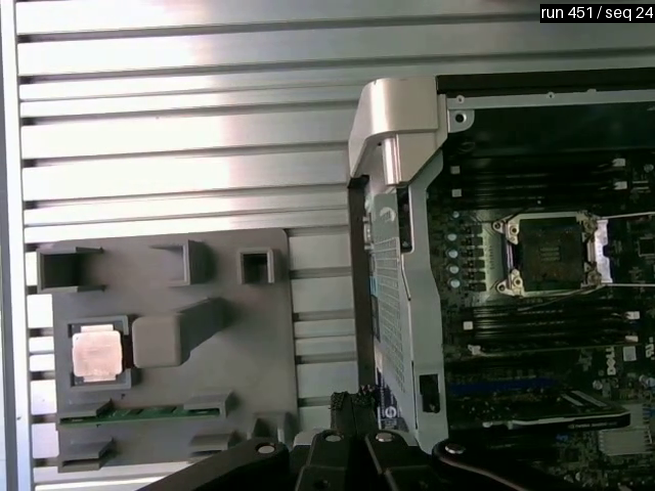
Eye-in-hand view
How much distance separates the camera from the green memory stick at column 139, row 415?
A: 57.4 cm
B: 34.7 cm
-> B
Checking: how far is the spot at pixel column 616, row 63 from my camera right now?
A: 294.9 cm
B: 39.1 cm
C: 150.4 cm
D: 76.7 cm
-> B
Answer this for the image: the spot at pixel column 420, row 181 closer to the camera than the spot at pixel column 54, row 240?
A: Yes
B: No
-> A
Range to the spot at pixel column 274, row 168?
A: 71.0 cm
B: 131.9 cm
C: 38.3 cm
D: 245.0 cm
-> C
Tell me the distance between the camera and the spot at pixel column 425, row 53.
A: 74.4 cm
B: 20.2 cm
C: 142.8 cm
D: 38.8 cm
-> D
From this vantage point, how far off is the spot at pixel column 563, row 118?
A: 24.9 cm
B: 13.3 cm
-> A
